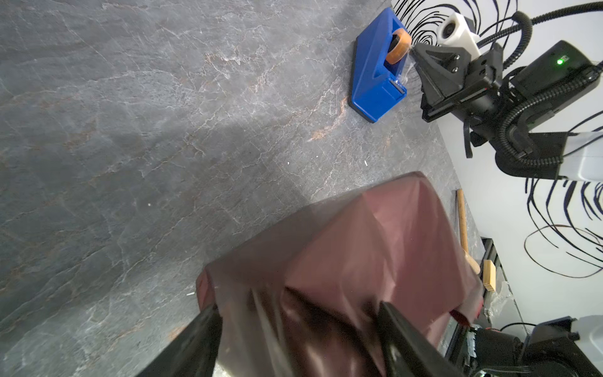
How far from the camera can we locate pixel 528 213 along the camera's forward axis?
50.3 cm

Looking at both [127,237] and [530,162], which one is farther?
[530,162]

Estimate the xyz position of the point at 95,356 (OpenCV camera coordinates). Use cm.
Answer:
(-12.7, 9.7, 13.0)

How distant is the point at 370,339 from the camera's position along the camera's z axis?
82 millimetres

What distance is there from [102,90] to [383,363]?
0.793 feet

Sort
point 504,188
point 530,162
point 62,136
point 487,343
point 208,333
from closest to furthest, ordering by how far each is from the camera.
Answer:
point 208,333
point 62,136
point 530,162
point 487,343
point 504,188

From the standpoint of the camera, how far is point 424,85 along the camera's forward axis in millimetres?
305

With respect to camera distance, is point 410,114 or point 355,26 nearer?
point 355,26

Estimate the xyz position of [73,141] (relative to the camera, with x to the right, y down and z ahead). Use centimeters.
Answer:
(-15.6, -3.2, 14.5)

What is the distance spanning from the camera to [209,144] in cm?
19.8

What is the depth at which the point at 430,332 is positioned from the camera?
3.99 inches

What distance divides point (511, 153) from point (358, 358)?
0.37 m

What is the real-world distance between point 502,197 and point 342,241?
2.161ft

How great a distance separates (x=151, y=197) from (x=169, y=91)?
90 mm

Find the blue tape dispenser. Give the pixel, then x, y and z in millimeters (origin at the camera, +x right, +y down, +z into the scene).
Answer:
[371, 81], at (105, -149, 306)

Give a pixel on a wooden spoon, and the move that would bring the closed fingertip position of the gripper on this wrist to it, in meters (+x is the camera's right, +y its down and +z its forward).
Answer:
(462, 225), offset (0.361, 0.021, 0.371)

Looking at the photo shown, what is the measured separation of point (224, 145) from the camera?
20.6cm

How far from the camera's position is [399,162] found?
387 millimetres

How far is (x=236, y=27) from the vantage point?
0.24 metres
